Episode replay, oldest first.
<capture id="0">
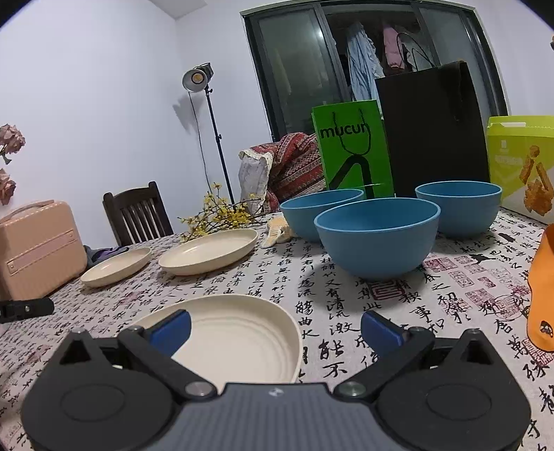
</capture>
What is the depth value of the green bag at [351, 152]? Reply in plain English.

That's 62.7 centimetres.

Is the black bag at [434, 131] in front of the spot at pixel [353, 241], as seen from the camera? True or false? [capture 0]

false

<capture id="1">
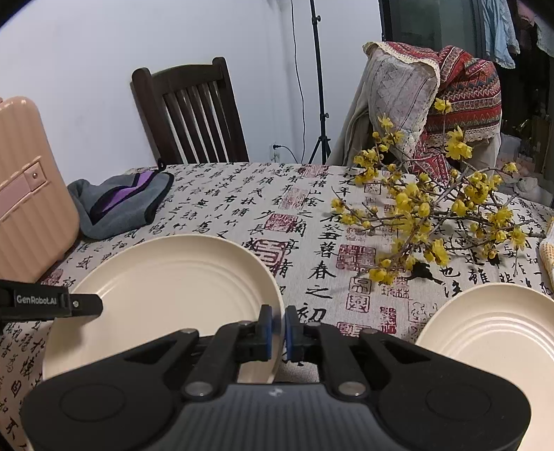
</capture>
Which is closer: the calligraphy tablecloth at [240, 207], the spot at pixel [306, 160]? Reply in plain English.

The calligraphy tablecloth at [240, 207] is nearer the lens.

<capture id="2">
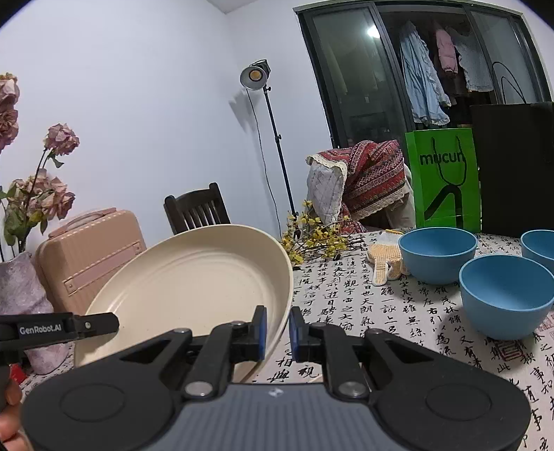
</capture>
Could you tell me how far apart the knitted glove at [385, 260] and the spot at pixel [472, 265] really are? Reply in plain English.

Best guess: 21.9 centimetres.

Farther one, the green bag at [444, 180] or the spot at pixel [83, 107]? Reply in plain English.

I'd go with the spot at pixel [83, 107].

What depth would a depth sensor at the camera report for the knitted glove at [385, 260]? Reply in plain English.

Estimated at 50.4 centimetres.

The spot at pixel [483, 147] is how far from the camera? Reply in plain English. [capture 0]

Depth: 43.0 centimetres.

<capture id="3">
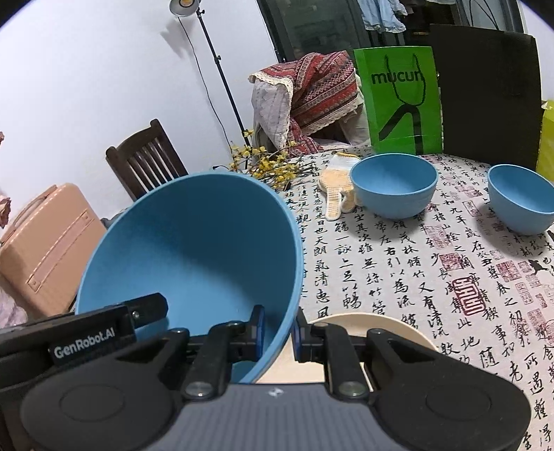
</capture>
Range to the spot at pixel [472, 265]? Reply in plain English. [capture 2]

Close to 29.3 centimetres.

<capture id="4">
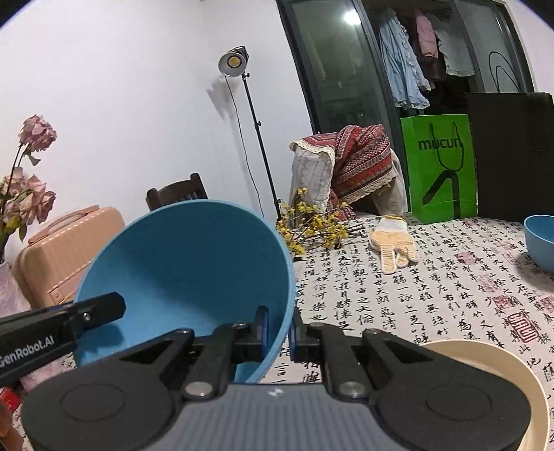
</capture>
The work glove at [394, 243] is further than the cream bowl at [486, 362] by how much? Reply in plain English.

It's 33.9 centimetres farther away.

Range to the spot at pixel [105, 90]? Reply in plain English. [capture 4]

77.1 centimetres from the camera.

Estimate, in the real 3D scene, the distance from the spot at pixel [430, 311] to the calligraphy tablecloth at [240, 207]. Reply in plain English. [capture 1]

My estimate is 24.2 centimetres.

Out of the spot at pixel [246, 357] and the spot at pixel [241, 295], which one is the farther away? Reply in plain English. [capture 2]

The spot at pixel [241, 295], I'd say.

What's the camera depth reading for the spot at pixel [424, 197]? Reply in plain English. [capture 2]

Somewhere near 57.4 centimetres.

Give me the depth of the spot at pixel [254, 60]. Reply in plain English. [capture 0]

191.9 centimetres, roughly.

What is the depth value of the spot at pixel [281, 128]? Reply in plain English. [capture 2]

About 190.8 centimetres.

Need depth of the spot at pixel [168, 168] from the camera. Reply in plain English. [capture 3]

I'd estimate 121.6 centimetres.

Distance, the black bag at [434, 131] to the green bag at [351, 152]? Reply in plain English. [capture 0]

22.1 centimetres

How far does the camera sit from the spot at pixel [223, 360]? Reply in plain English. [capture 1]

Close to 6.7 centimetres.

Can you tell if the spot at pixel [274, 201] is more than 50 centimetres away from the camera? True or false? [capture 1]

false

